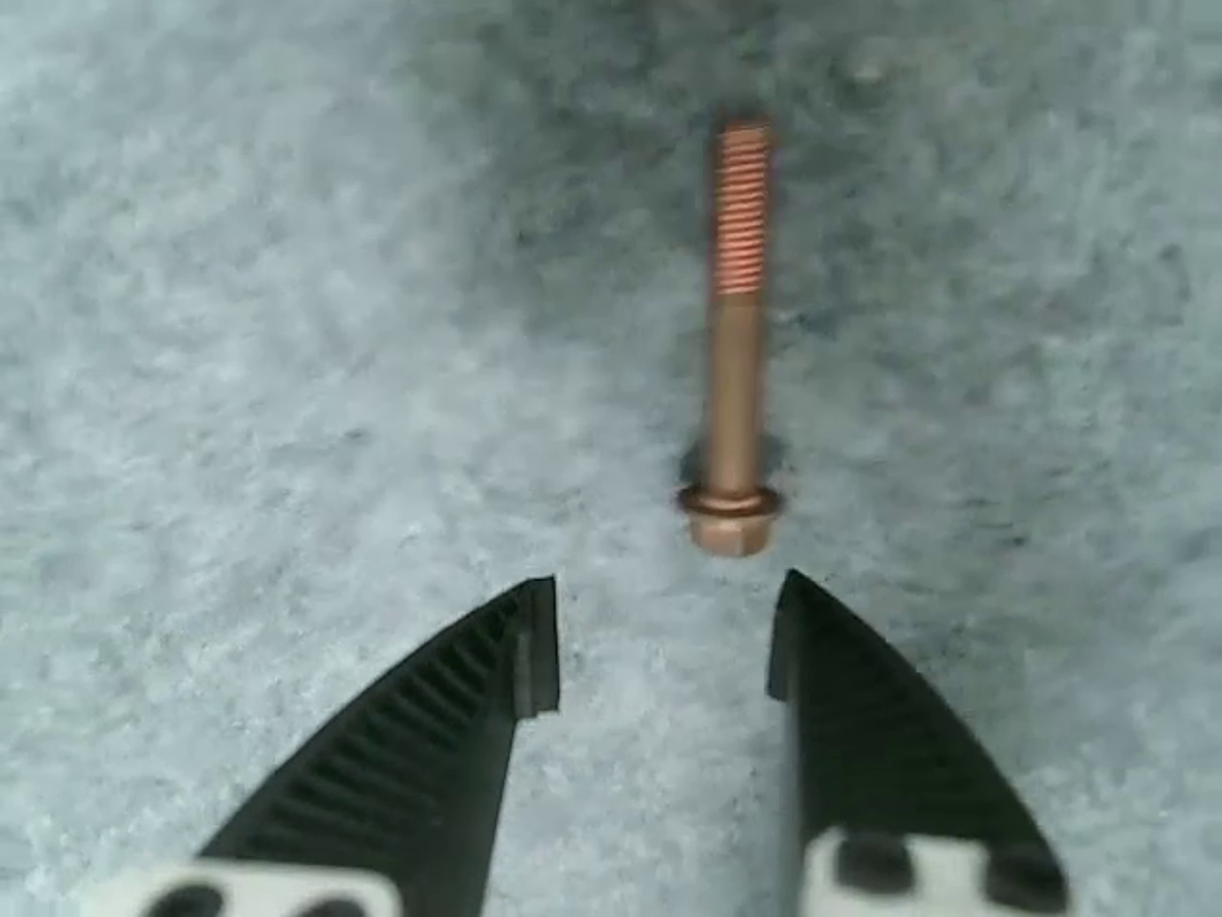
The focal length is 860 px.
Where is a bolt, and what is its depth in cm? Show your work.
Pixel: (736, 344)
Opposite edges: (728, 121), (728, 554)
Apparent span = 554 - 121 = 433 px
Real span: about 7.5 cm
Distance from the camera = focal length * real span / apparent span = 860 * 7.5 / 433 = 14.9 cm
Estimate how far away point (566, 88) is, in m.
0.143
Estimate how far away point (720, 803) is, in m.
0.198
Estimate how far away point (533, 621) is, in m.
0.121
